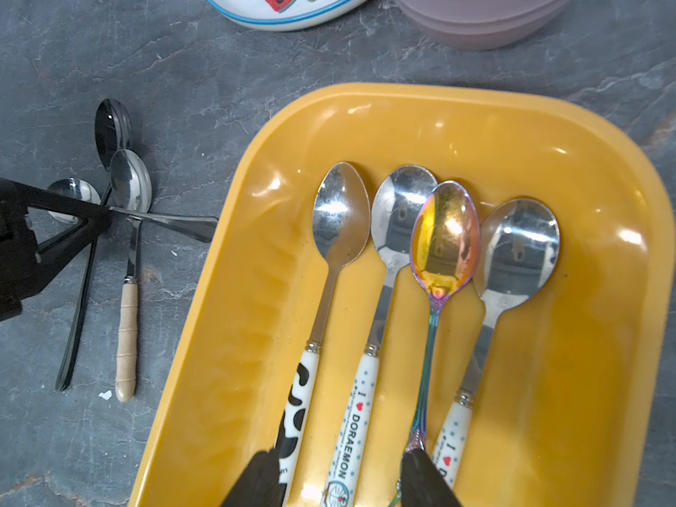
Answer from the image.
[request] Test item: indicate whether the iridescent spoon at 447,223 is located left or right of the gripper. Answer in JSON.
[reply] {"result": "right"}
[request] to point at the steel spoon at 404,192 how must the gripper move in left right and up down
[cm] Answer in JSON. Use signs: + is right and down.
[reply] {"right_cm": 3.3, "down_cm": -4.5}
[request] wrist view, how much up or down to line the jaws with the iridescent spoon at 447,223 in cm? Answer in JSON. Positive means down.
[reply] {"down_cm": -3.4}
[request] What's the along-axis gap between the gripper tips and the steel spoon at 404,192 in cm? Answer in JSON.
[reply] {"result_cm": 11.3}
